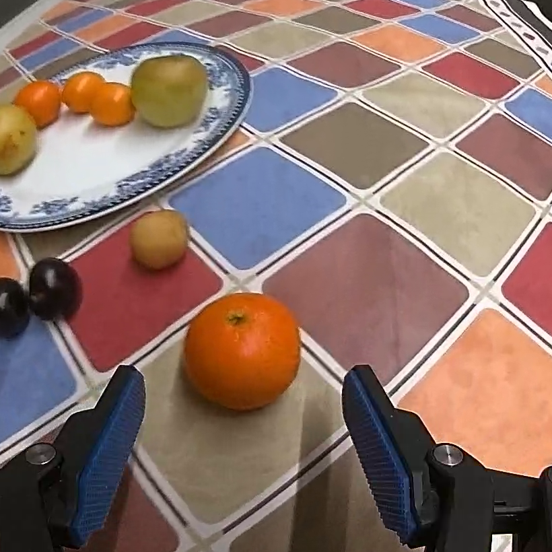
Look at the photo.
**Question:** Do you know how wide the small tan fruit at (160, 233) is?
**Answer:** The small tan fruit at (160, 233): about 1.0 inches.

**Question:** width check, the orange at (242, 343) vs 3.3 inches: is it wider
Yes or no?
**Answer:** No

**Question:** Find the depth of the blue-rimmed white plate.
**Answer:** 9.4 inches from the camera.

**Question:** i need the depth for the orange at (242, 343)
**Answer:** 5.0 inches from the camera.

